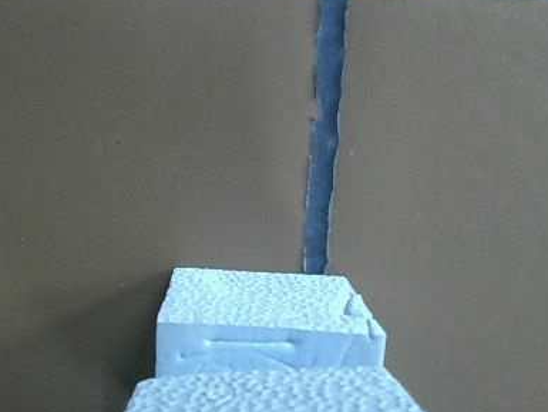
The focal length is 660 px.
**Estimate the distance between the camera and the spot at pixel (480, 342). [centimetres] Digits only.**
23.8

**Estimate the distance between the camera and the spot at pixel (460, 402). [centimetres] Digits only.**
24.0

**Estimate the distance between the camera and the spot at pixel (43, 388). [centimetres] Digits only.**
22.7

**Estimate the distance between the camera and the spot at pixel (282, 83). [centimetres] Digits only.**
22.0

